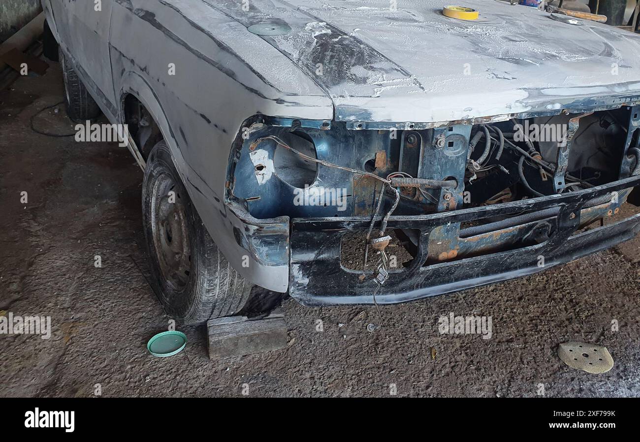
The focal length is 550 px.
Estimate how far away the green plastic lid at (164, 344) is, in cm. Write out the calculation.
Endpoints: (147, 350), (186, 337)
Physical size ≈ 18.3 cm
Apparent size = √((186 − 147)² + (350 − 337)²) = 41 px
Distance = focal length × physical size ÷ apparent size = 550 × 18.3 ÷ 41 = 245.5 cm
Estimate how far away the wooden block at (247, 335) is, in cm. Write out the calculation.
Endpoints: (207, 340), (287, 331)
Physical size ≈ 35.7 cm
Apparent size = √((287 − 207)² + (340 − 331)²) = 81 px
Distance = focal length × physical size ÷ apparent size = 550 × 35.7 ÷ 81 = 242.4 cm
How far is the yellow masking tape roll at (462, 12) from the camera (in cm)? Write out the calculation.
Endpoints: (442, 10), (478, 15)
Physical size ≈ 16.5 cm
Apparent size = √((478 − 442)² + (15 − 10)²) = 36 px
Distance = focal length × physical size ÷ apparent size = 550 × 16.5 ÷ 36 = 252.1 cm
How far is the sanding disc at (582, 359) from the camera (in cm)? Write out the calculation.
Endpoints: (557, 351), (613, 364)
Physical size ≈ 26.1 cm
Apparent size = √((613 − 557)² + (364 − 351)²) = 57 px
Distance = focal length × physical size ÷ apparent size = 550 × 26.1 ÷ 57 = 251.8 cm
